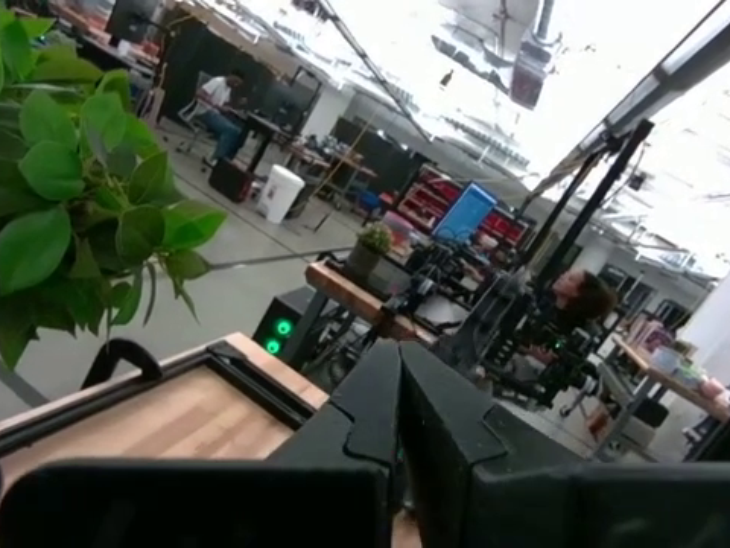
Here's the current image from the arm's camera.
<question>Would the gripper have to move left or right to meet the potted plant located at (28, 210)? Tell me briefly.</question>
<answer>Left for the potted plant located at (28, 210).</answer>
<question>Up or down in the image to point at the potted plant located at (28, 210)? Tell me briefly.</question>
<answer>Up, in the image.</answer>
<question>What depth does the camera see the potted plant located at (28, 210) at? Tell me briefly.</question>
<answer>About 20.9 cm from the camera.</answer>
